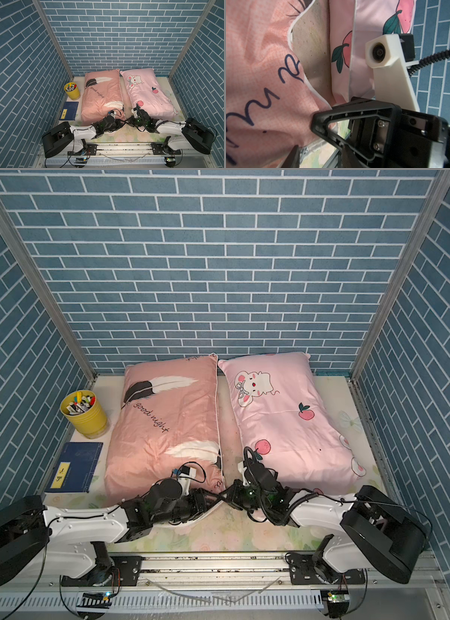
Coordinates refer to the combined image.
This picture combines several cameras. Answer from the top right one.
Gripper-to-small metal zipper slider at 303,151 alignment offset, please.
1.7 centimetres left, then 1.2 centimetres down

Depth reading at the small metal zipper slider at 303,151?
10.0 centimetres

